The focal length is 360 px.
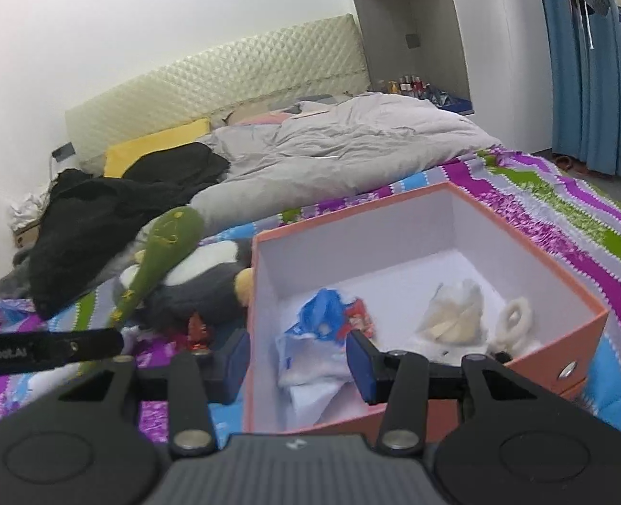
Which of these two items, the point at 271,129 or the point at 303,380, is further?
the point at 271,129

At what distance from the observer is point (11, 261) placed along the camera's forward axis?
1.510m

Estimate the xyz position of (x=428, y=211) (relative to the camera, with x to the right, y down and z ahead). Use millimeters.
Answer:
(183, -64, 528)

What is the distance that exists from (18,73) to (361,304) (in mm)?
2502

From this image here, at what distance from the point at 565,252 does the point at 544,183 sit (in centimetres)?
28.2

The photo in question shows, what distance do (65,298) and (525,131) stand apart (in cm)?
244.6

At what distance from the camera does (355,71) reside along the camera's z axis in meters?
1.908

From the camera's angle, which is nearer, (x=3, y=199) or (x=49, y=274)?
(x=49, y=274)

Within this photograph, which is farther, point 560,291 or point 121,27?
point 121,27

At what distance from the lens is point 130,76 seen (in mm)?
1732

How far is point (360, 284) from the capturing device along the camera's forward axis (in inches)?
21.68

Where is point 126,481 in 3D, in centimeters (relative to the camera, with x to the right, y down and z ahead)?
(-2.8, 3.6, 4.1)

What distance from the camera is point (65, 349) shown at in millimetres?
151

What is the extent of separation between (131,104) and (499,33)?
85.30 inches

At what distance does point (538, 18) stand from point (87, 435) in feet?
8.300

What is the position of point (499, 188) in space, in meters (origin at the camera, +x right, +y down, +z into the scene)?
(0.411, -0.138, 0.683)

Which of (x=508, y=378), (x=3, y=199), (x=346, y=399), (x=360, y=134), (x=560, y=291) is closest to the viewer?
(x=508, y=378)

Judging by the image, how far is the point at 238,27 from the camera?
5.689 feet

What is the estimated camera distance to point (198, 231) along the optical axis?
0.552 m

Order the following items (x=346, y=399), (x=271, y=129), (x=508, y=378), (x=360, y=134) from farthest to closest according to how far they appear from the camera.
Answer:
(x=271, y=129), (x=360, y=134), (x=346, y=399), (x=508, y=378)

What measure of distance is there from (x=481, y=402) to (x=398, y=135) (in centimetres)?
101.6

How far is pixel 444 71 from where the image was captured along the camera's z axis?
181.6 cm

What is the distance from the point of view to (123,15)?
1.545 m
